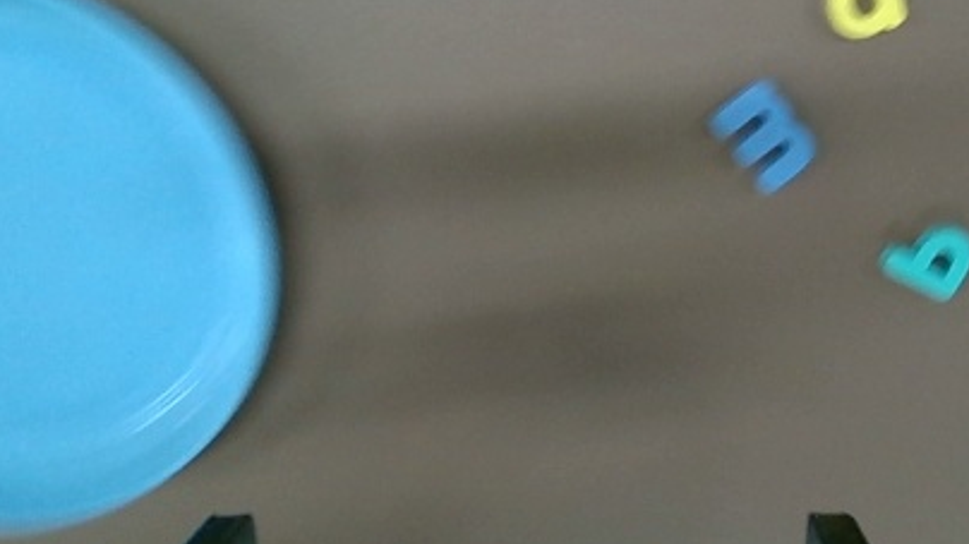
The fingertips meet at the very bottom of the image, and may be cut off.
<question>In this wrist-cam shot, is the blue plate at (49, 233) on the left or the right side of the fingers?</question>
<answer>Left.</answer>
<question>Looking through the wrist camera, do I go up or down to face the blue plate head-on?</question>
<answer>Up.</answer>
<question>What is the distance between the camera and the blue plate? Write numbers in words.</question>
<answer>Thirty-three centimetres.</answer>
